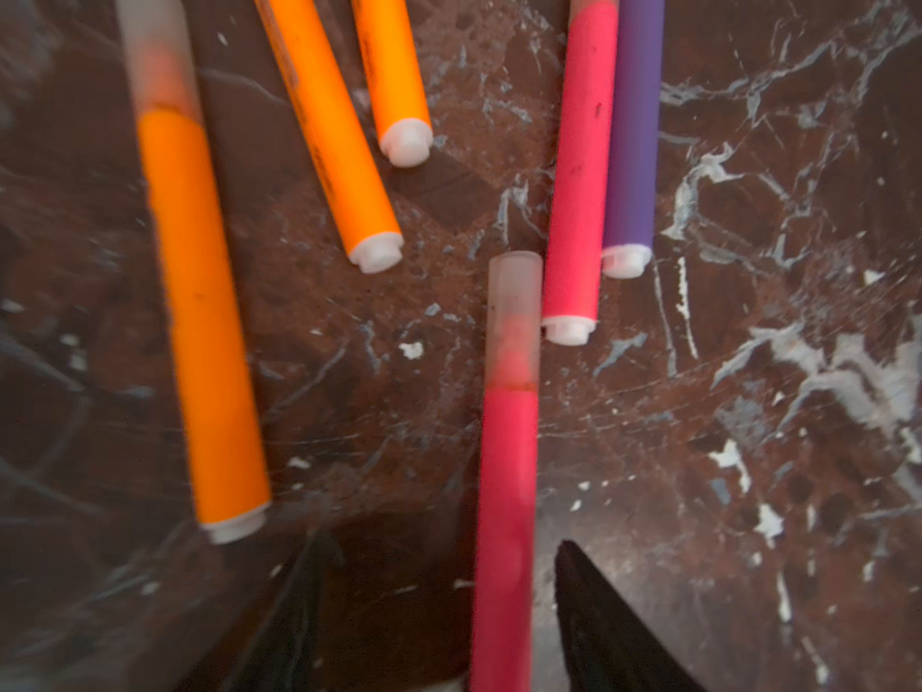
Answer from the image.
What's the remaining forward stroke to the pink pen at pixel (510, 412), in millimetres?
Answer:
About 22 mm, forward only.
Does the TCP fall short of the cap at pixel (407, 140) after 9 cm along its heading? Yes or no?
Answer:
No.
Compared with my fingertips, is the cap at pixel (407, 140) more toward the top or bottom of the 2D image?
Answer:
The cap at pixel (407, 140) is closer to the top edge than the fingertips.
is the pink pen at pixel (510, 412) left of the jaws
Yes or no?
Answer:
No.
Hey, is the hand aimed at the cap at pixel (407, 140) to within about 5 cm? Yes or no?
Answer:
No.
